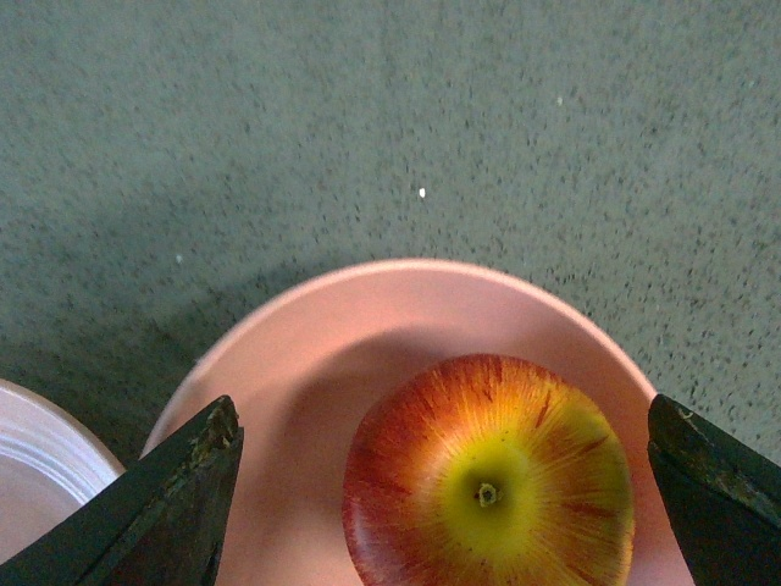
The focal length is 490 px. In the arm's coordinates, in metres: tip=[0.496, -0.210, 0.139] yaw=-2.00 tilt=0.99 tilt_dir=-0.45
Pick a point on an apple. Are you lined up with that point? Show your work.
Apple: pixel (486, 475)
Where the gripper would land, going straight down: (429, 407)
Offset right in the image ~ 0.012 m
Offset up in the image ~ -0.013 m
Image right, in the arm's axes = (cos(yaw), sin(yaw)) = (cos(-2.00), sin(-2.00)) = (-0.416, -0.909)
Image up, in the arm's axes = (-sin(yaw), cos(yaw)) = (0.909, -0.416)
Move = offset right * image right + offset up * image up = 0.012 * (-0.416, -0.909) + (-0.013) * (0.909, -0.416) = (-0.017, -0.006) m
New position = tip + move = (0.496, -0.210) + (-0.017, -0.006) = (0.479, -0.216) m
Length of the move = sqrt((-0.017)**2 + (-0.006)**2) = 0.018 m
Lined up (within 0.02 m)? 0.018 < 0.02, so yes
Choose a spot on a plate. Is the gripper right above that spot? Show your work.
Plate: pixel (55, 464)
Where the gripper would land, going straight down: (429, 407)
Offset right in the image ~ -0.106 m
Offset up in the image ~ -0.008 m
Image right, in the arm's axes = (cos(yaw), sin(yaw)) = (cos(-2.00), sin(-2.00)) = (-0.416, -0.909)
Image up, in the arm's axes = (-sin(yaw), cos(yaw)) = (0.909, -0.416)
Move = offset right * image right + offset up * image up = -0.106 * (-0.416, -0.909) + (-0.008) * (0.909, -0.416) = (0.037, 0.100) m
New position = tip + move = (0.496, -0.210) + (0.037, 0.100) = (0.533, -0.110) m
Length of the move = sqrt(0.037**2 + 0.100**2) = 0.107 m
Lined up (within 0.02 m)? 0.107 >= 0.02, so no
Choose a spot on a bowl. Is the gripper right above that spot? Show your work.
Bowl: pixel (313, 357)
Where the gripper would land, going straight down: (429, 407)
Offset right in the image ~ -0.029 m
Offset up in the image ~ 0.023 m
Image right, in the arm's axes = (cos(yaw), sin(yaw)) = (cos(-2.00), sin(-2.00)) = (-0.416, -0.909)
Image up, in the arm's axes = (-sin(yaw), cos(yaw)) = (0.909, -0.416)
Move = offset right * image right + offset up * image up = -0.029 * (-0.416, -0.909) + 0.023 * (0.909, -0.416) = (0.033, 0.017) m
New position = tip + move = (0.496, -0.210) + (0.033, 0.017) = (0.529, -0.193) m
Length of the move = sqrt(0.033**2 + 0.017**2) = 0.037 m
Lined up (within 0.02 m)? 0.037 >= 0.02, so no
